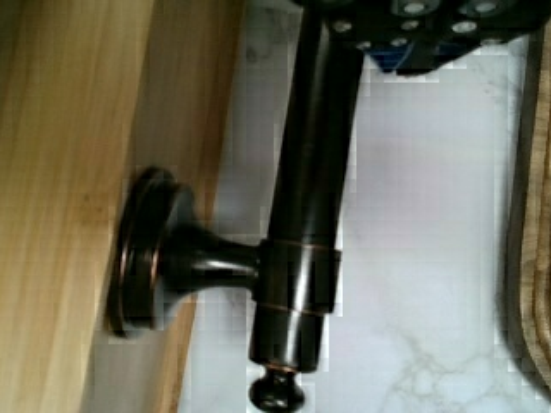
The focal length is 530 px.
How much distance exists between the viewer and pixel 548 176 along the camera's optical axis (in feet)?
0.748

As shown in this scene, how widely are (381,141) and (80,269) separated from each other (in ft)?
0.532

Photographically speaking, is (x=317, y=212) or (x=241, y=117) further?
(x=241, y=117)

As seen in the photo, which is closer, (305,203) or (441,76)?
(305,203)

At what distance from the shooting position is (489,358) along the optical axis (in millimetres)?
234

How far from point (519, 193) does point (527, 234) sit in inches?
0.78

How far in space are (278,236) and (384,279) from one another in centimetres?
11.0

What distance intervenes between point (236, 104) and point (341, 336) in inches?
4.48

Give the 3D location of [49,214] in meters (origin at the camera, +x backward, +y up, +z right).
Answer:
(-0.115, -0.002, -0.048)

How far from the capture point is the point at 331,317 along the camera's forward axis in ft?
0.774

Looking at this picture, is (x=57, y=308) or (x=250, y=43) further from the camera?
(x=250, y=43)

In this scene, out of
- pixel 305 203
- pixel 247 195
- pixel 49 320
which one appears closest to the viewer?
pixel 49 320

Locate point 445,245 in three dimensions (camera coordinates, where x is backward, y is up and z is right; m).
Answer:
(-0.238, -0.017, 0.076)

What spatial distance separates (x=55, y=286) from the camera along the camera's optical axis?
11.4 cm

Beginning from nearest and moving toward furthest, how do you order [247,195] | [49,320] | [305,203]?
[49,320], [305,203], [247,195]

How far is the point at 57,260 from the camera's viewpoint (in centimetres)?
11.4

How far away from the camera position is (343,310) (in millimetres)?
236

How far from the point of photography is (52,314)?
0.113m

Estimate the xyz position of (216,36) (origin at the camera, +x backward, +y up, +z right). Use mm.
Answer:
(-192, 61, -21)

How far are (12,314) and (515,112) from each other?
0.722ft

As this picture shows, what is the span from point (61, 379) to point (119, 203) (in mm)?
38

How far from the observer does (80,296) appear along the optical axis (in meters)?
0.114

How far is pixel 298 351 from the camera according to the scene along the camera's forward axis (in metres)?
0.138
